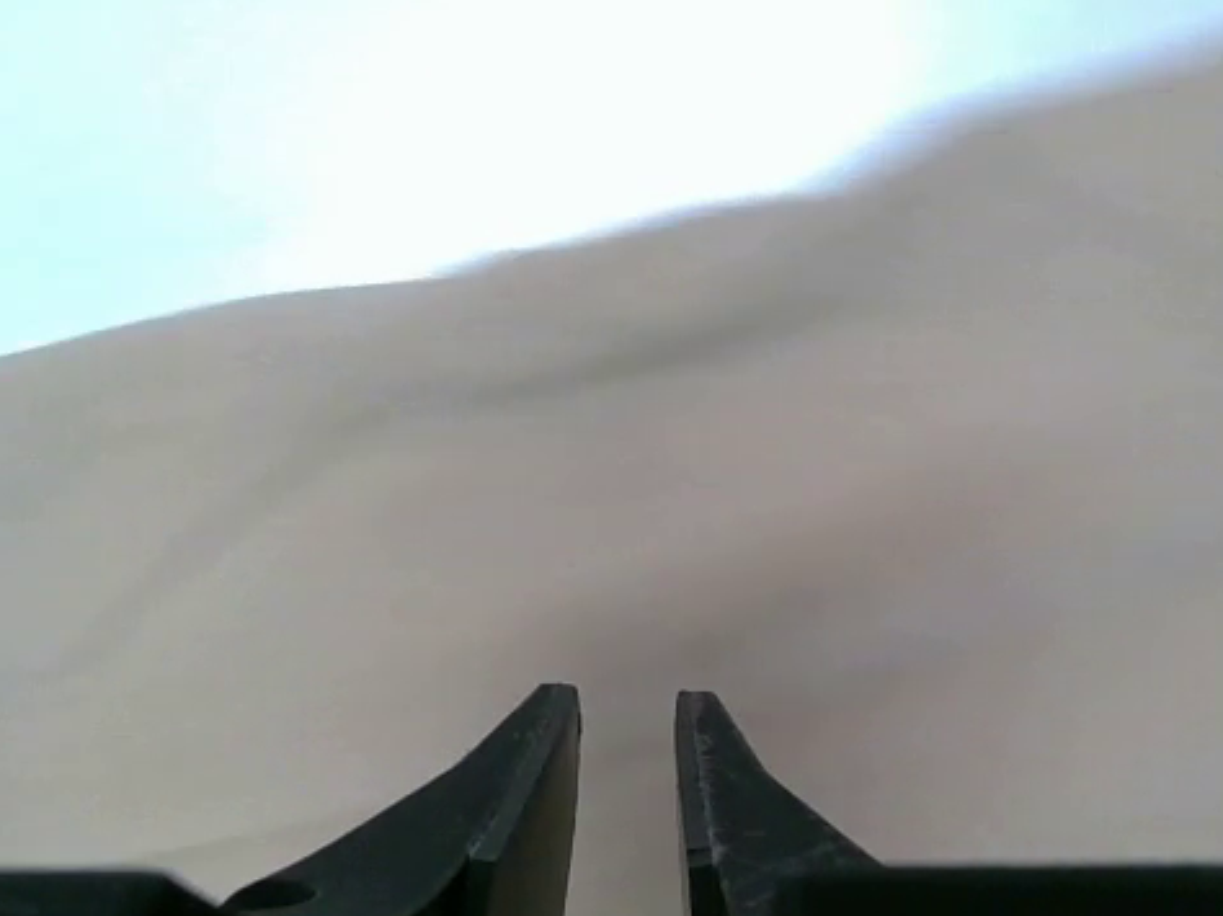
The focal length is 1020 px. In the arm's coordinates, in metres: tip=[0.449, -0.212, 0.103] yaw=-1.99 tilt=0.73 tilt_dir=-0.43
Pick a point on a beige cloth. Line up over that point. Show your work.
Beige cloth: pixel (1002, 460)
Going straight down, the gripper lands at: (636, 614)
Offset right in the picture ≈ 0.082 m
Offset up in the picture ≈ 0.035 m
Picture right, in the arm's axes = (cos(yaw), sin(yaw)) = (cos(-1.99), sin(-1.99)) = (-0.407, -0.913)
Picture up, in the arm's axes = (-sin(yaw), cos(yaw)) = (0.913, -0.407)
Move = offset right · picture right + offset up · picture up = 0.082 · (-0.407, -0.913) + 0.035 · (0.913, -0.407) = (-0.001, -0.089) m
Goal = tip + move = (0.449, -0.212) + (-0.001, -0.089) = (0.448, -0.301) m
Distance to move = √((-0.001)² + (-0.089)²) = 0.089 m
Lined up to begin with (within 0.02 m)? 0.089 ≥ 0.02, so no
